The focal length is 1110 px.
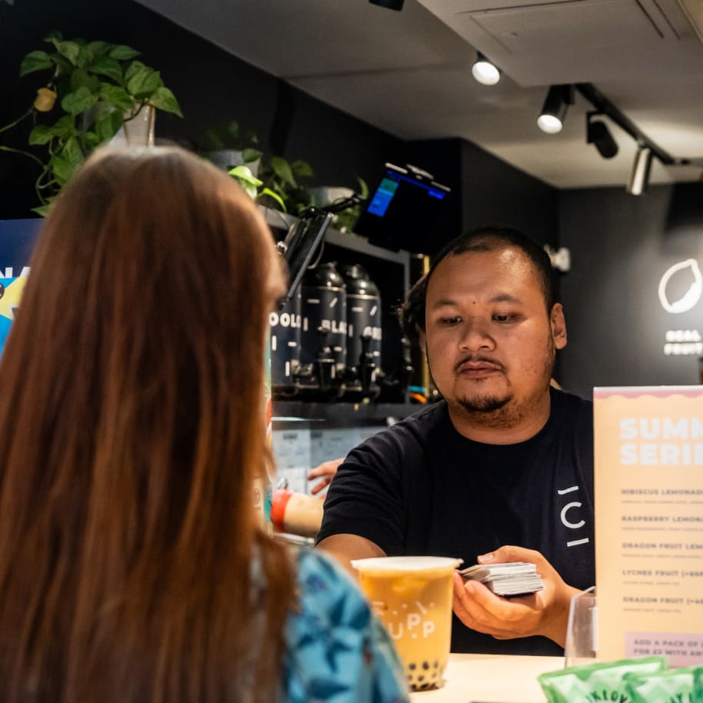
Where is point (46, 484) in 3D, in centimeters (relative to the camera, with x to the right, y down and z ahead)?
(-24, 10, 85)

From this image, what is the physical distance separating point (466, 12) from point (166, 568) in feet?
9.48

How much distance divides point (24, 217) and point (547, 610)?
2247 mm

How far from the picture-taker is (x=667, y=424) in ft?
4.40

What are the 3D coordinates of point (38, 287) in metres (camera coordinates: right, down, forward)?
(-0.25, -0.05, 0.89)

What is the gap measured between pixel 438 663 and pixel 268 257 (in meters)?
0.69

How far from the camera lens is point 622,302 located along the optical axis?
8.05m

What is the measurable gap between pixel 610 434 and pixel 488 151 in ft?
18.5

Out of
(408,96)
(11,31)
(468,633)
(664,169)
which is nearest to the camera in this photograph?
(468,633)

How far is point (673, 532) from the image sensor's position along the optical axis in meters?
1.31

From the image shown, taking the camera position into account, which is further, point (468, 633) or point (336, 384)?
point (336, 384)

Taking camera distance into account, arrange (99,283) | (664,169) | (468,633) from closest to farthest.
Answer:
1. (99,283)
2. (468,633)
3. (664,169)

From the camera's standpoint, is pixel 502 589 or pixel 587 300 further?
pixel 587 300

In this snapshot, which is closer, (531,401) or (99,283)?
(99,283)

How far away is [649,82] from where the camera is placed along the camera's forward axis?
5.39 m

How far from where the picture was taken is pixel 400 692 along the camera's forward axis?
87 centimetres

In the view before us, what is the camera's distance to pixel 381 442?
230 centimetres

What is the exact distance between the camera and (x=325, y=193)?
4.26m

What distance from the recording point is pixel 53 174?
323 centimetres

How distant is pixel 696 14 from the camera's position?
3367 millimetres

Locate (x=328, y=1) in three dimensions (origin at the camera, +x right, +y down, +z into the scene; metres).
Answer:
(-0.08, -1.28, 4.03)

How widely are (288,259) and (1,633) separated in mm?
2446

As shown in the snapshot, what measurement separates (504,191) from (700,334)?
1.90m
